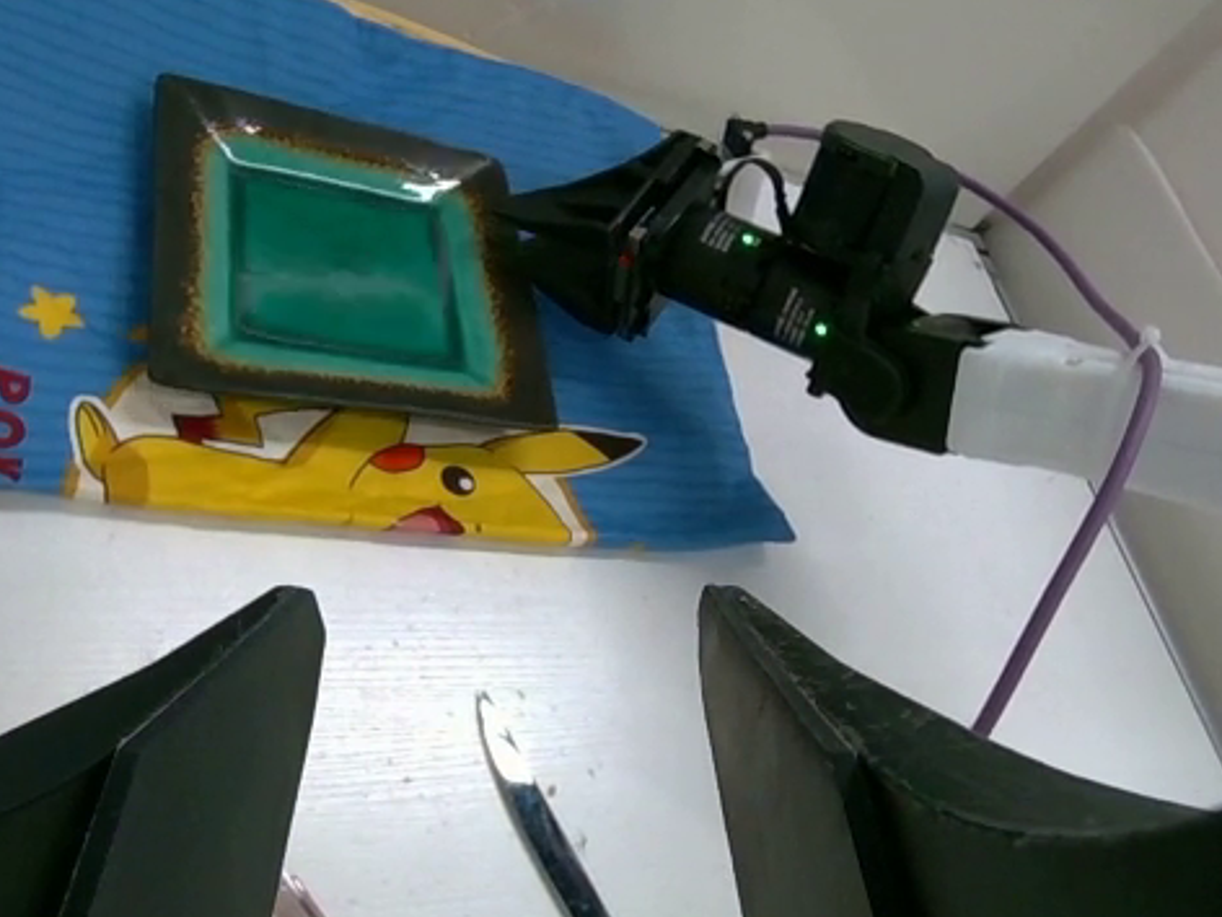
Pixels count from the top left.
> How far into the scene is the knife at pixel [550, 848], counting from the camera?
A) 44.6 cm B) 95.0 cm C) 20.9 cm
A)
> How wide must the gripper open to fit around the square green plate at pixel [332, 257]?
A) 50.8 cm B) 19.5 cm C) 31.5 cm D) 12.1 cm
B)
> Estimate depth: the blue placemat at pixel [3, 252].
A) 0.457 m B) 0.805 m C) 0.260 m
A)
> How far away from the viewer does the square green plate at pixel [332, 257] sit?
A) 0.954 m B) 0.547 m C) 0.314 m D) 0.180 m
B)
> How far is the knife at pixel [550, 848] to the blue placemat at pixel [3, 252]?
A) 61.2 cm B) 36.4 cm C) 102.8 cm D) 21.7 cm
B)
